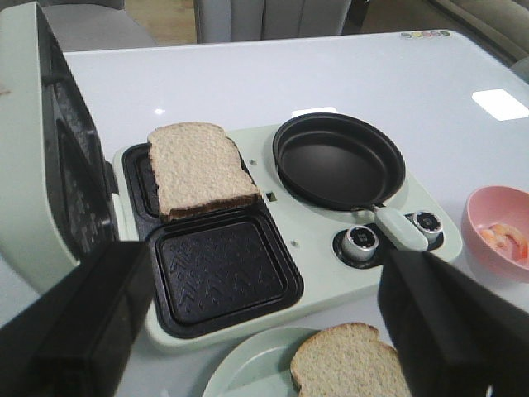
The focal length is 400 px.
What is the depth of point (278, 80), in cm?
73.3
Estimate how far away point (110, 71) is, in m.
0.680
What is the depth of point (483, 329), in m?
0.074
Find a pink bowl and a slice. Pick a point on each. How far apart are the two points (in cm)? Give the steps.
Pink bowl: pixel (493, 204), depth ≈ 52.7 cm
Slice: pixel (201, 178), depth ≈ 44.0 cm
Offset across the image ≈ 36.5 cm
Depth offset = 52.7 - 44.0 = 8.7 cm
Total distance = √(offset across the image² + depth offset²) = √(36.5² + 8.7²) = 37.5 cm
